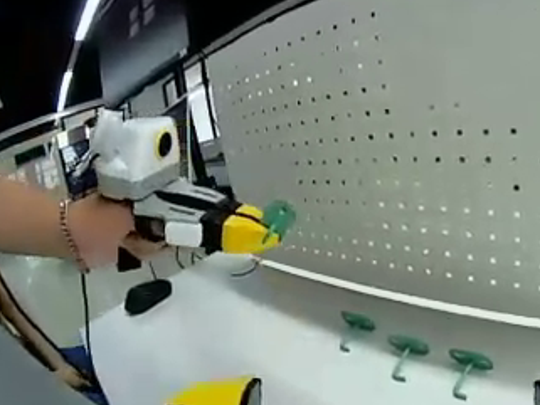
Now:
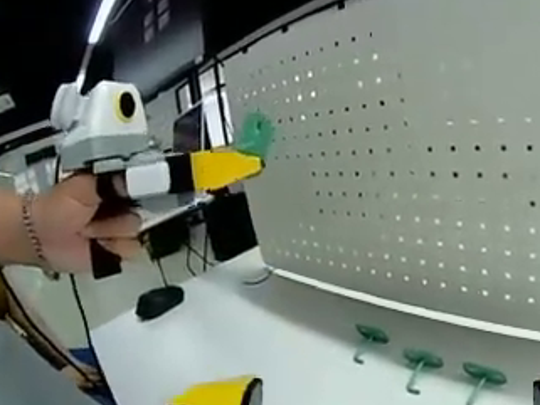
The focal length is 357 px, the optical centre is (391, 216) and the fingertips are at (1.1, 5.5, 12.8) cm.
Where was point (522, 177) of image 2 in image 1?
[505, 161]
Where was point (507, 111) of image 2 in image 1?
[492, 97]
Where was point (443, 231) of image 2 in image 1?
[427, 217]
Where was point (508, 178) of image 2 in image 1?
[492, 163]
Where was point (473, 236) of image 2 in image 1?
[457, 221]
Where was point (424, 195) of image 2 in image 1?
[407, 182]
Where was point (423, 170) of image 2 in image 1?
[406, 156]
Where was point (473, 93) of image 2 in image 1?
[458, 78]
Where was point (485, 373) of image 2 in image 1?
[471, 359]
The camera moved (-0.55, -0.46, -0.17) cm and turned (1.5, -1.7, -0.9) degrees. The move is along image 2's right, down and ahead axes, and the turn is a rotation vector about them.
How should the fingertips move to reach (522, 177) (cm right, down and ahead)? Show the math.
In image 1: (505, 161)
Lens distortion: small
With the camera's turn undone = (505, 161) rotated by (-1.5, 1.7, 0.9) degrees = (517, 172)
Shift in x = 517 - 522 = -5 px, too small to triangulate
Depth: about 30.8 cm
Right of the camera: about 11.9 cm
Down from the camera: about -3.6 cm
From the fingertips = (right, down, depth) - fingertips = (11.9, -3.6, 30.8) - (1.1, 5.5, 12.8) = (10.8, -9.1, 18.0) cm
Between the fingers? no
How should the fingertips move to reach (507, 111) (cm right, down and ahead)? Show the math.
In image 1: (492, 97)
Lens distortion: too large to triangulate
Depth: about 29.5 cm
Right of the camera: about 10.3 cm
Down from the camera: about -9.3 cm
From the fingertips = (right, down, depth) - fingertips = (10.3, -9.3, 29.5) - (1.1, 5.5, 12.8) = (9.2, -14.8, 16.7) cm
Between the fingers? no
